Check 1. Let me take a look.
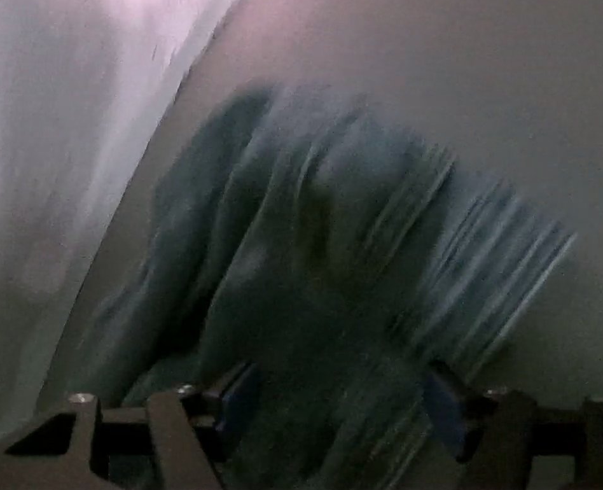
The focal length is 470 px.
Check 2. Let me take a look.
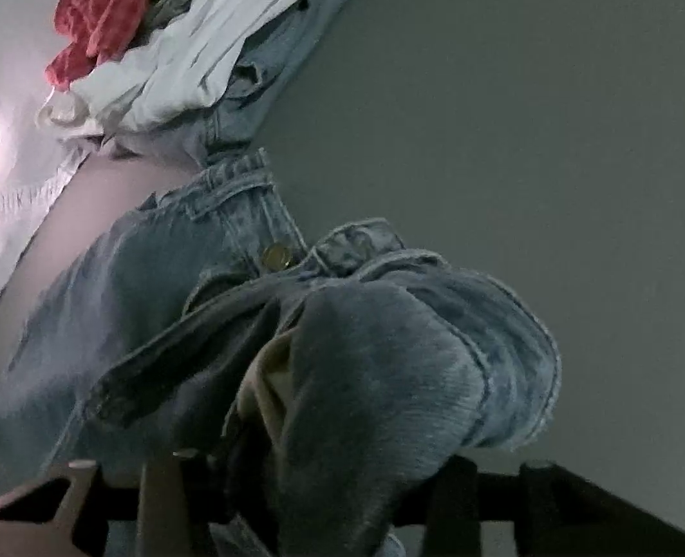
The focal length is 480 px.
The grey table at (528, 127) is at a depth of 24.5 centimeters.
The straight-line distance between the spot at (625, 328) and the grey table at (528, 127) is 12.6 centimeters.
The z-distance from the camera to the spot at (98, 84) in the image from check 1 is 48.9 centimeters.
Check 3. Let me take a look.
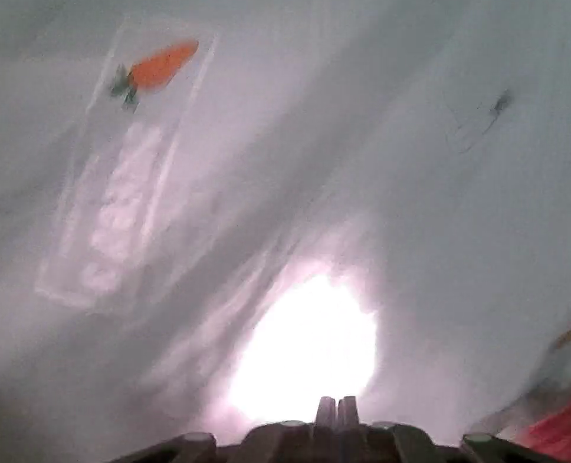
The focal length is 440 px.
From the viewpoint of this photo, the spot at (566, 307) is 41.9 centimeters away.
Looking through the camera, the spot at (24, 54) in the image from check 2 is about 44.2 centimeters away.
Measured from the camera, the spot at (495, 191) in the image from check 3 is 37.1 centimeters away.
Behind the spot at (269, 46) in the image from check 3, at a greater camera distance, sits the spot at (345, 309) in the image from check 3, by 5.3 centimeters.
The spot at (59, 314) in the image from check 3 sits 29.7 centimeters from the camera.
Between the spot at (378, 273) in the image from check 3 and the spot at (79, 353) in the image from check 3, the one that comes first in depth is the spot at (79, 353) in the image from check 3.
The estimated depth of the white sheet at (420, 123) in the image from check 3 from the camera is 34.2 centimeters.
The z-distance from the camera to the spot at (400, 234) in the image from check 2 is 25.3 centimeters.
